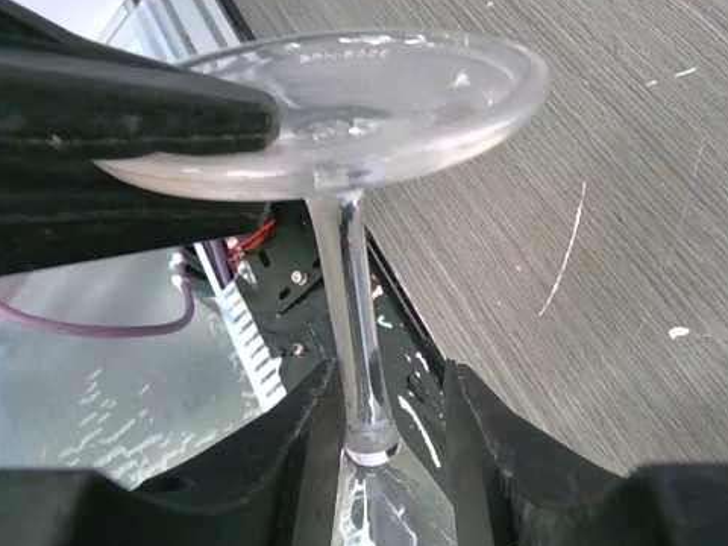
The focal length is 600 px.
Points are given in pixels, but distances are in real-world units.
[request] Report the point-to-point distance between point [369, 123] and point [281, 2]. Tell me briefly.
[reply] Around 461 mm, point to point.
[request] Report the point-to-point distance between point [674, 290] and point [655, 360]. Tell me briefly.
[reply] Around 37 mm, point to point.
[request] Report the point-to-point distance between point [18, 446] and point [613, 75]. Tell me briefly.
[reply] Around 614 mm, point to point.
